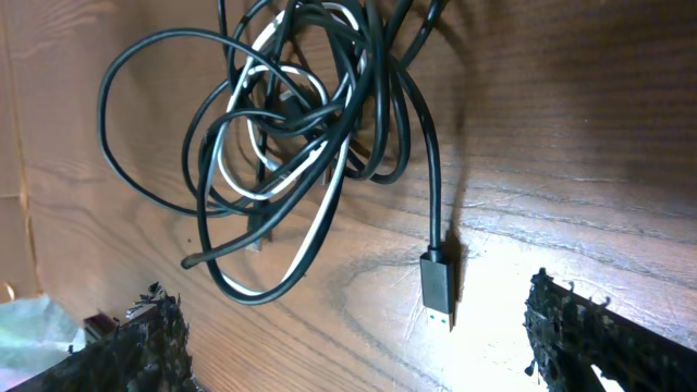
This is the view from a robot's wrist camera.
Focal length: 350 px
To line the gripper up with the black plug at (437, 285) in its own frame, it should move 4.4 centimetres right and 3.9 centimetres down.
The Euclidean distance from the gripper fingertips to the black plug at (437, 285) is 8.6 centimetres.
